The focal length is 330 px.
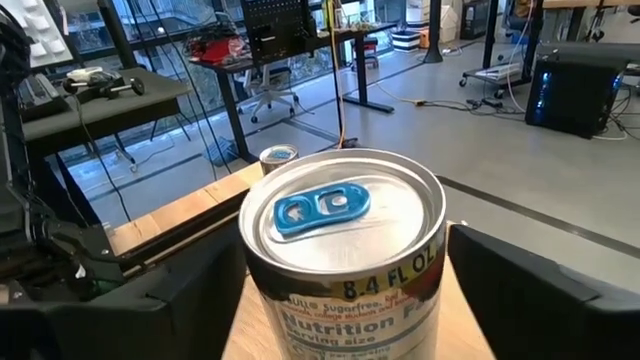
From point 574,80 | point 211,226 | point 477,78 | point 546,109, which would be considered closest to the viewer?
point 211,226

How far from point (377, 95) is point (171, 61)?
6.739 ft

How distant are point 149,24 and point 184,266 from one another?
350.7 centimetres

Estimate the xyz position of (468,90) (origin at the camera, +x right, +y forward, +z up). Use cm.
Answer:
(141.7, 321.6, 89.0)

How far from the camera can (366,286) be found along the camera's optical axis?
0.06 m

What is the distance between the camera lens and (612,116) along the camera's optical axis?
2386 millimetres

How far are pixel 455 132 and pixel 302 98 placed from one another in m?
1.71

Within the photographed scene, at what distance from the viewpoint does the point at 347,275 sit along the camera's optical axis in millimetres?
62

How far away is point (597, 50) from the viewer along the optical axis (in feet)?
6.97

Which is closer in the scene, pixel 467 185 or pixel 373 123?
pixel 467 185

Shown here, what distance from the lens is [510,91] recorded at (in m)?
2.89

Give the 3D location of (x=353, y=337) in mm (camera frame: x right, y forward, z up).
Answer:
(6, 72, -35)

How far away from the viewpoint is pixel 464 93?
10.424ft

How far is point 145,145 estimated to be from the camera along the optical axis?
3.07 metres

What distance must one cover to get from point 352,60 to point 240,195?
3.60 m

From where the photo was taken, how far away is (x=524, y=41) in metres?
3.18

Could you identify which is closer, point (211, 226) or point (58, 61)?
point (211, 226)

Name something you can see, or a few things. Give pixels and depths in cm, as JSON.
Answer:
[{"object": "slim silver-and-blue can", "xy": [343, 254], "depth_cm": 6.6}]
